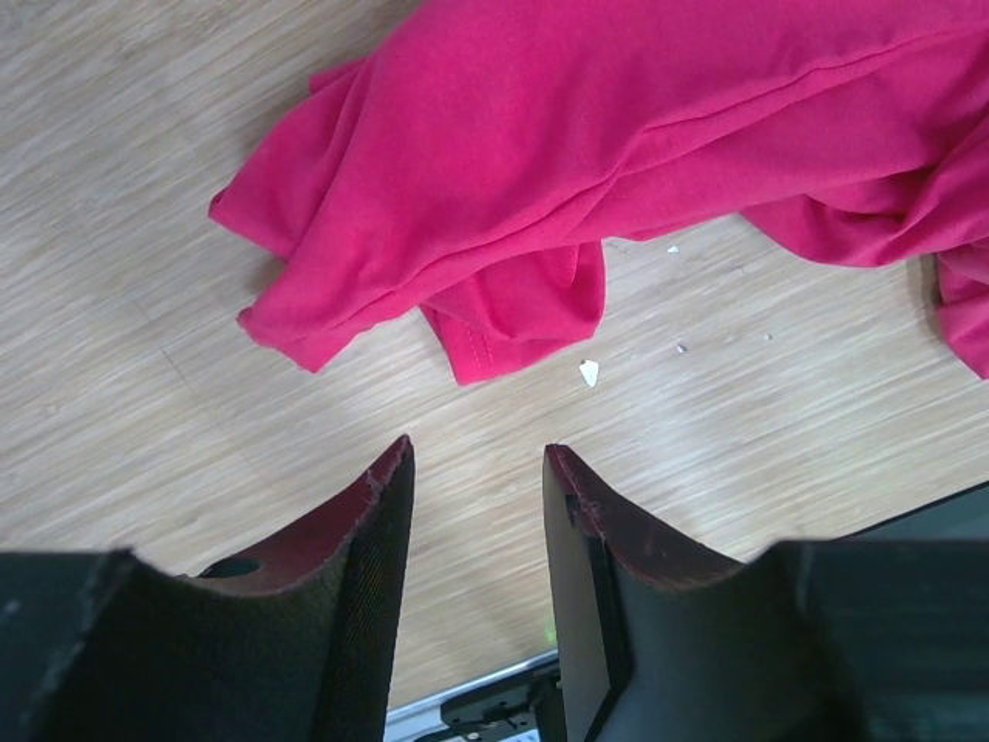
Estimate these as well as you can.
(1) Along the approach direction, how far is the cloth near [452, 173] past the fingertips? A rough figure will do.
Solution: 9 centimeters.
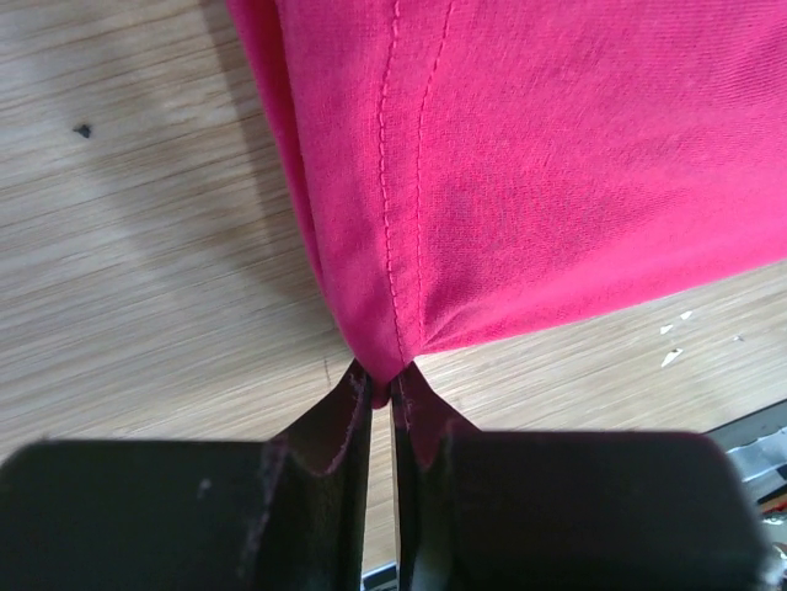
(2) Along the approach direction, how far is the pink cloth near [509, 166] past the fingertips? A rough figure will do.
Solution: 1 centimeter.
